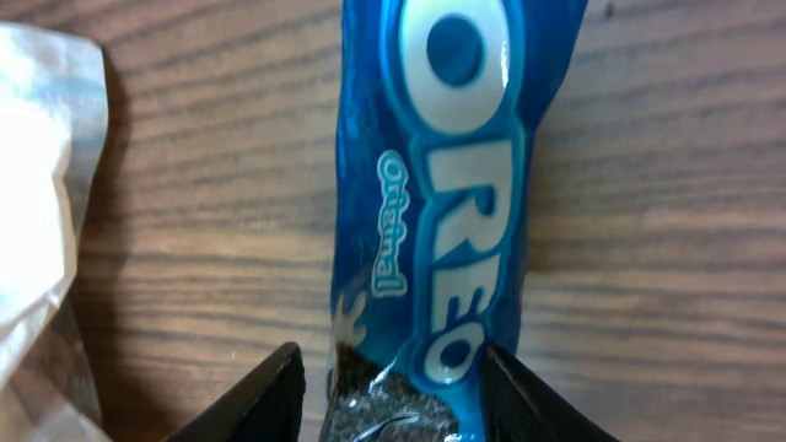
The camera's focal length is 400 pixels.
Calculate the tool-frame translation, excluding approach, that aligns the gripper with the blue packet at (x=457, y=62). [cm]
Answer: Right: 1.2 cm, up: 6.7 cm.
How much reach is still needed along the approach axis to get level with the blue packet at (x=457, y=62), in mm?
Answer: 5 mm.
